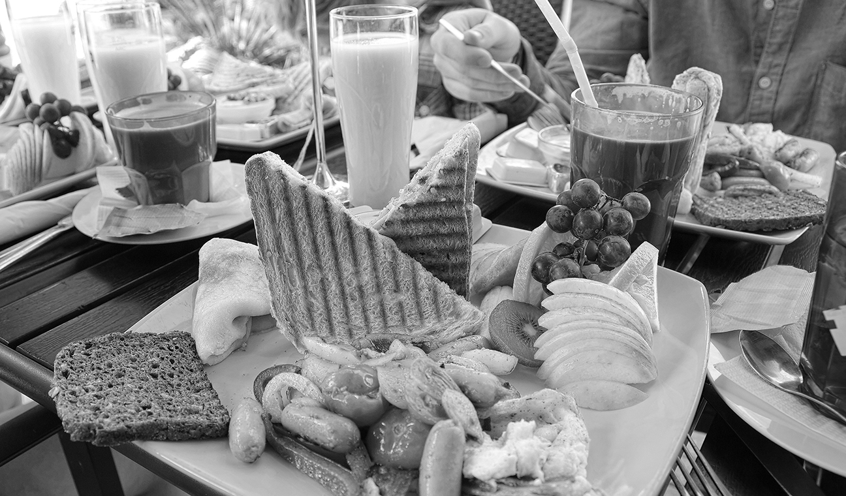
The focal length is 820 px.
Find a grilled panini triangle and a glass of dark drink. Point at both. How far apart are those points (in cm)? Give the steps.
Grilled panini triangle: pixel (343, 270), depth: about 45.9 cm
Glass of dark drink: pixel (636, 149), depth: about 49.7 cm
Offset in the image plane: about 18.9 cm
Depth offset = 49.7 - 45.9 = 3.8 cm
Total distance = sqrt(offset in the image plane^2 + depth offset^2) = sqrt(18.9^2 + 3.8^2) = 19.3 cm
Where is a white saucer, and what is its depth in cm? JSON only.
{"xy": [159, 237], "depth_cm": 55.1}
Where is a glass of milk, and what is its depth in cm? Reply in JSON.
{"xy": [375, 94], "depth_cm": 58.5}
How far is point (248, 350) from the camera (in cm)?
45.3
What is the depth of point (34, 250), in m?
0.553
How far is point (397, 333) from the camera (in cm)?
45.8
